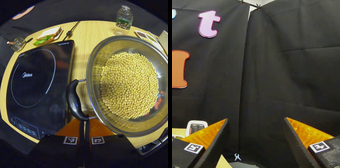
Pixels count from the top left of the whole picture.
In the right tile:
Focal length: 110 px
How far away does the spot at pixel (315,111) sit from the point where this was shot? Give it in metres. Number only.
0.487
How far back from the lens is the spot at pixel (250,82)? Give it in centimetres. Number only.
85.5
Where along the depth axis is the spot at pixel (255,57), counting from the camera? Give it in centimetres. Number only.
84.3
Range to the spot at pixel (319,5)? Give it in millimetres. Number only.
410
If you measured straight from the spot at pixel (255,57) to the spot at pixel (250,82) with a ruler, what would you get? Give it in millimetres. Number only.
226
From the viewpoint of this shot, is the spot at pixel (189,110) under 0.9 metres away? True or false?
true
